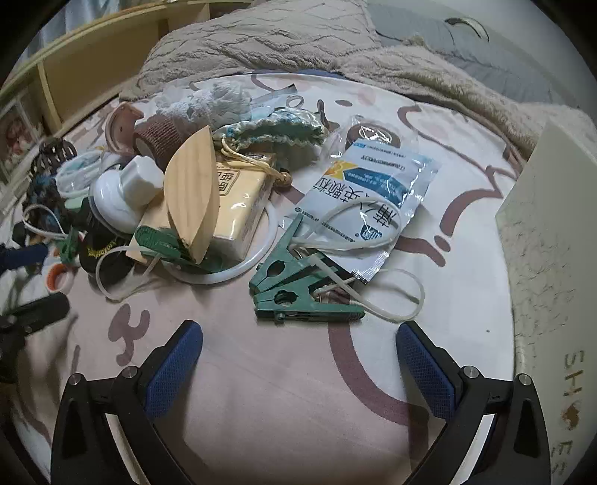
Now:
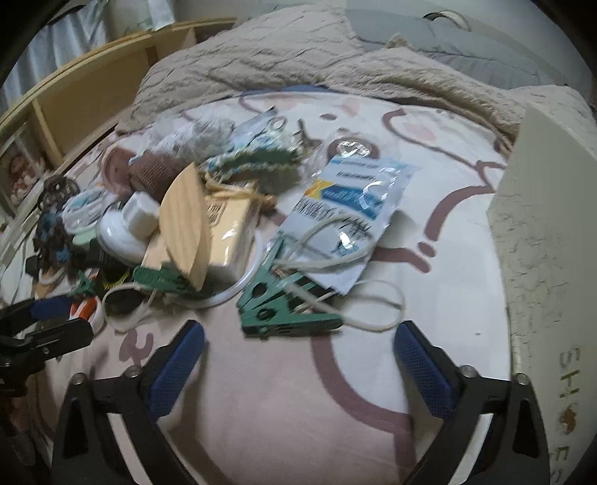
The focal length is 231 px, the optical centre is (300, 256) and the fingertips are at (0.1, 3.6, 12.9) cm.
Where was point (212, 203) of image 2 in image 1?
[224, 171]
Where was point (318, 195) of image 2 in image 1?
[341, 175]
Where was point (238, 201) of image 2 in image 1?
[252, 172]
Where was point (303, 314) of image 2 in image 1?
[324, 299]
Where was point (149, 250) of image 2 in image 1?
[145, 218]
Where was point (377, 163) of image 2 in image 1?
[401, 152]
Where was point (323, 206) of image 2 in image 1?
[347, 187]
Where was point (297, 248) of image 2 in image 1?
[317, 228]
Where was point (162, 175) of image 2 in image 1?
[172, 138]
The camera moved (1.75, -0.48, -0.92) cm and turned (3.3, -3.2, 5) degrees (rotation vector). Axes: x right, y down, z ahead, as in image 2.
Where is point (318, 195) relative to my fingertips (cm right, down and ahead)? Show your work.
Same point in image 1: (341, 175)
Lens distortion: small
Without the rotation = (341, 175) rotated by (-3.3, 3.2, -5) degrees = (347, 185)
Disparity in x = 347 − 318 = 29 px
Pixels from centre = 347 − 300 = 47 px
Depth = (focal length × move right − pixels from centre × move ahead) ÷ disparity = (231 × 1.75 − 47 × (-0.92)) ÷ 29 = (404.25 − (-43.24)) ÷ 29 = 447.49 ÷ 29 = 15.4 cm
Right of the camera = (x − centre x) × depth ÷ focal length = (318 − 300) × 15.4 ÷ 231 = 1.2 cm
Down from the camera = (y − centre y) × depth ÷ focal length = (195 − 256) × 15.4 ÷ 231 = -4.1 cm
Offset = (right, down, depth) − fingertips = (1.2, -4.1, 15.4) − (0.1, 3.6, 12.9) = (1.1, -7.7, 2.5) cm
Between the fingers? no
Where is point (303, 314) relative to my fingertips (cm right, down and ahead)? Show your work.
Same point in image 1: (324, 299)
Lens distortion: small
Without the rotation = (324, 299) rotated by (-3.3, 3.2, -5) degrees = (342, 310)
Disparity in x = 342 − 303 = 39 px
Pixels from centre = 342 − 300 = 42 px
Depth = (focal length × move right − pixels from centre × move ahead) ÷ disparity = (231 × 1.75 − 42 × (-0.92)) ÷ 39 = (404.25 − (-38.64)) ÷ 39 = 442.89 ÷ 39 = 11.4 cm
Right of the camera = (x − centre x) × depth ÷ focal length = (303 − 300) × 11.4 ÷ 231 = 0.1 cm
Down from the camera = (y − centre y) × depth ÷ focal length = (314 − 256) × 11.4 ÷ 231 = 2.9 cm
Offset = (right, down, depth) − fingertips = (0.1, 2.9, 11.4) − (0.1, 3.6, 12.9) = (0.0, -0.7, -1.5) cm
Between the fingers? maybe
